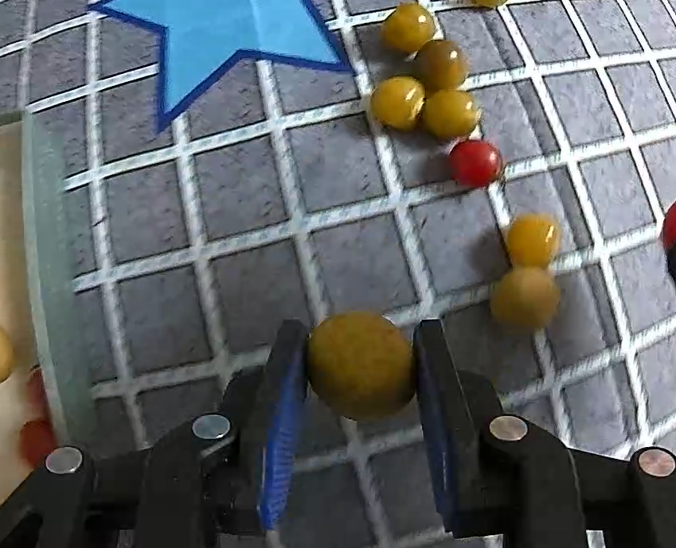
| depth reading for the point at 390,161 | 0.182 metres |
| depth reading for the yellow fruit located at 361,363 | 0.106 metres |
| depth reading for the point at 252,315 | 0.173 metres |
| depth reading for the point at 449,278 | 0.176 metres |
